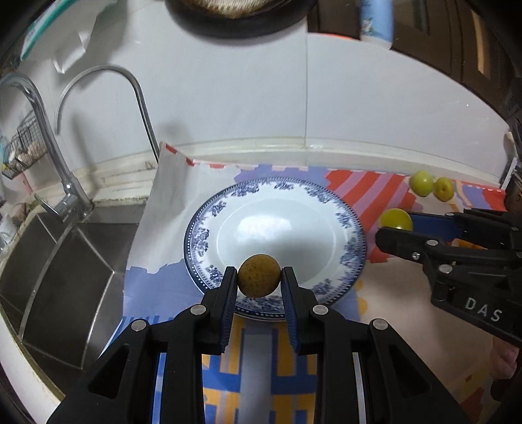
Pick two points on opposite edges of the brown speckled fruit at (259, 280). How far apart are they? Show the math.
True span: about 2.6 cm
Endpoints: (259, 254), (259, 297)
Apparent span = 297 - 254 = 43 px
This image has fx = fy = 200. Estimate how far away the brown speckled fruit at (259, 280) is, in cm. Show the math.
Depth = focal length * true span / apparent span = 200 * 2.6 / 43 = 12.1 cm
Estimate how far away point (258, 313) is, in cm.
16.4
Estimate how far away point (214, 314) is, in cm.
7.7
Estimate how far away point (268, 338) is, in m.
0.158
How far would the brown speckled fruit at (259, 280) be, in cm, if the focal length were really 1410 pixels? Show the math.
Depth = focal length * true span / apparent span = 1410 * 2.6 / 43 = 85.3 cm
